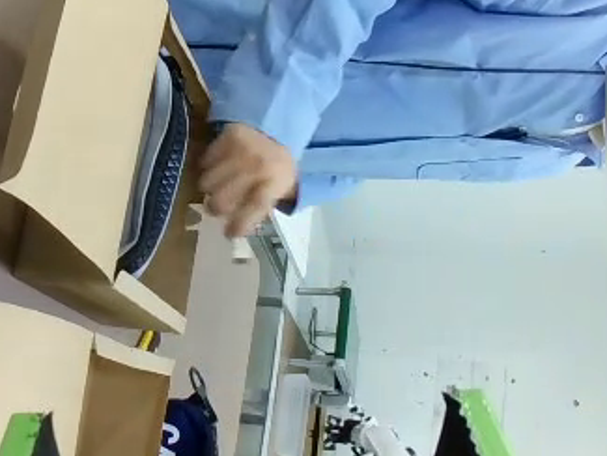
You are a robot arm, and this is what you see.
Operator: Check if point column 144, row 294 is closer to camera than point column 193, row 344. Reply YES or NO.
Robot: YES
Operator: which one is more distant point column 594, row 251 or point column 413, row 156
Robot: It's point column 594, row 251.
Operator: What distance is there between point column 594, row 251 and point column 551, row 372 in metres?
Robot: Around 0.72 m, point to point.
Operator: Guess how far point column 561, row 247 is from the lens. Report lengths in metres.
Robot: Around 3.57 m.
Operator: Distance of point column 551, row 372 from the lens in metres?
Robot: I'd say 3.31 m.
